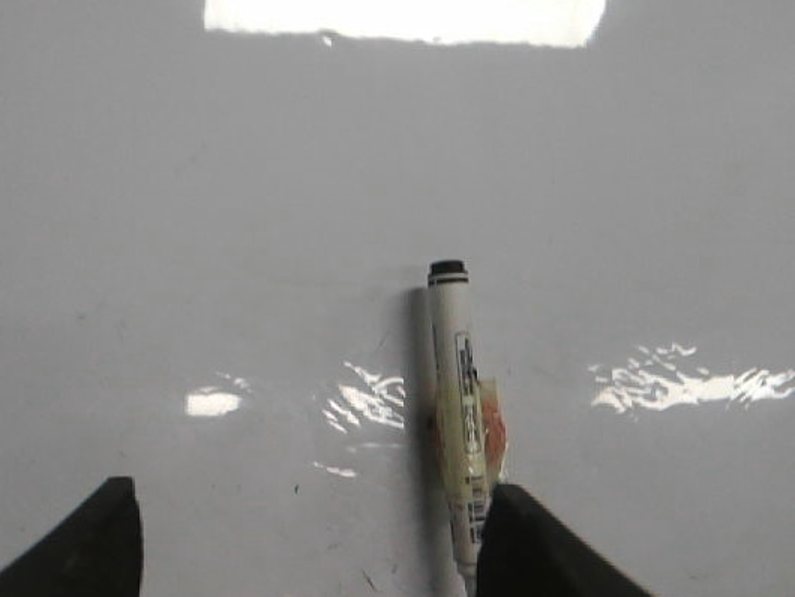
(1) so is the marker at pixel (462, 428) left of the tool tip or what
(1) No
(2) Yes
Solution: 1
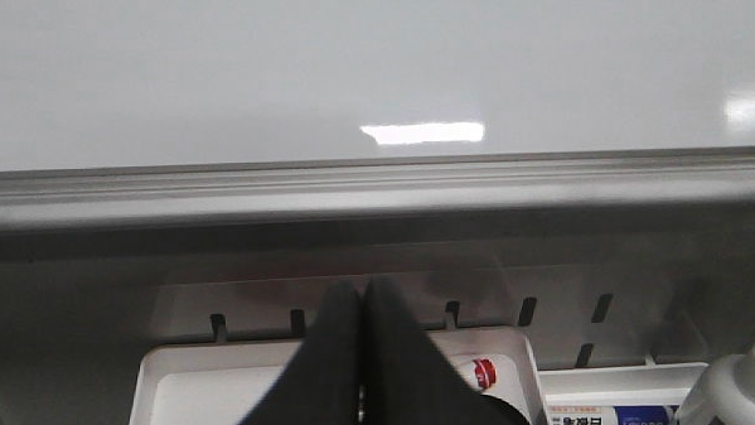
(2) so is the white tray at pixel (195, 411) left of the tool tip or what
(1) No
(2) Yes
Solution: 2
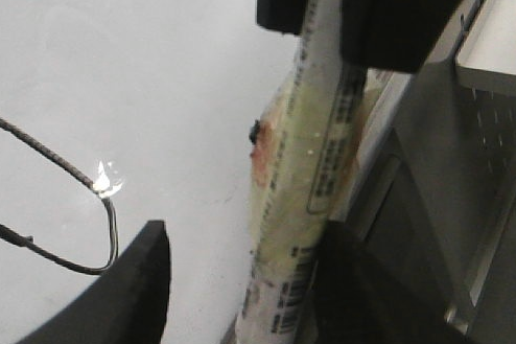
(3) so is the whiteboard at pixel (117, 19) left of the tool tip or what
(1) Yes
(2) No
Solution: 1
